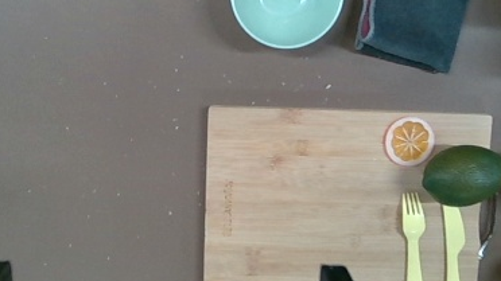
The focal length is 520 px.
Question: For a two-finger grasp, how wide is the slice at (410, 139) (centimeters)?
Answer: 5.8 centimeters or so.

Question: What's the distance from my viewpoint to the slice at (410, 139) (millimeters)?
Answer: Looks like 599 millimeters.

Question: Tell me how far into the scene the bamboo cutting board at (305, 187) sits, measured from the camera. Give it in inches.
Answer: Roughly 24.1 inches from the viewpoint.

